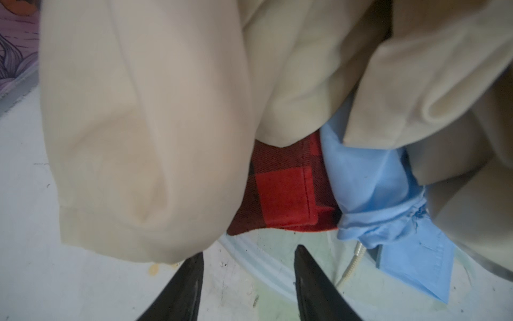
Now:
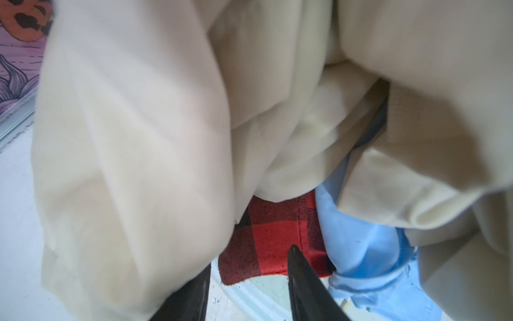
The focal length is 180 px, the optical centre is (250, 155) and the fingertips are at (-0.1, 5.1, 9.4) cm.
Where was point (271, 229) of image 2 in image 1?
[275, 178]
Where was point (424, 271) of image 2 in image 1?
[433, 207]
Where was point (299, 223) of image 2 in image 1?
[303, 169]
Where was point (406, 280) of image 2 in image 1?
[414, 234]
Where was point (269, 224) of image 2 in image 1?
[273, 173]
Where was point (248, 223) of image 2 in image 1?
[252, 172]
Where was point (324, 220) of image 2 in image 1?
[330, 162]
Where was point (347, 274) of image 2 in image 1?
[357, 210]
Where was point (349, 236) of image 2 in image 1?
[357, 173]
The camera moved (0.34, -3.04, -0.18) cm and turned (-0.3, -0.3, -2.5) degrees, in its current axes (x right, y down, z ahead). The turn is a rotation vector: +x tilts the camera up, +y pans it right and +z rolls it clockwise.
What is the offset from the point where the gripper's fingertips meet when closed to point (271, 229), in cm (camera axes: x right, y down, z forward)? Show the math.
Same point in image 1: (275, 178)
Lens distortion: small
With the camera's turn undone = (275, 178) rotated by (0.3, 0.3, 2.5) degrees = (275, 178)
Parallax in y = 178 - 229 = -51 px
Pixels from centre = 178 - 155 = 23 px
Depth = (focal length × move down - pixels from centre × move ahead) / parallax = (180 × (-3.04) - 23 × (-0.18)) / (-51) = (-547.2 - (-4.14)) / (-51) = -543.06 / (-51) = 10.6 cm
Right of the camera ≈ 1.2 cm
Down from the camera ≈ 4.1 cm
Offset = (right, down, depth) - fingertips = (1.2, 4.1, 10.6) - (-0.1, 5.1, 9.4) = (1.3, -1.0, 1.2) cm
Between the fingers? maybe
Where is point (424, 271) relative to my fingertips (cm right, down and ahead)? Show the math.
Same point in image 1: (433, 207)
Lens distortion: small
With the camera's turn undone = (433, 207) rotated by (0.3, 0.3, 2.5) degrees = (432, 214)
Parallax in y = 214 - 271 = -57 px
Pixels from centre = 214 - 155 = 59 px
Depth = (focal length × move down - pixels from centre × move ahead) / parallax = (180 × (-3.04) - 59 × (-0.18)) / (-57) = (-547.2 - (-10.62)) / (-57) = -536.58 / (-57) = 9.4 cm
Right of the camera ≈ 9.1 cm
Down from the camera ≈ 5.7 cm
Offset = (right, down, depth) - fingertips = (9.1, 5.7, 9.4) - (-0.1, 5.1, 9.4) = (9.2, 0.6, 0.0) cm
Between the fingers? no
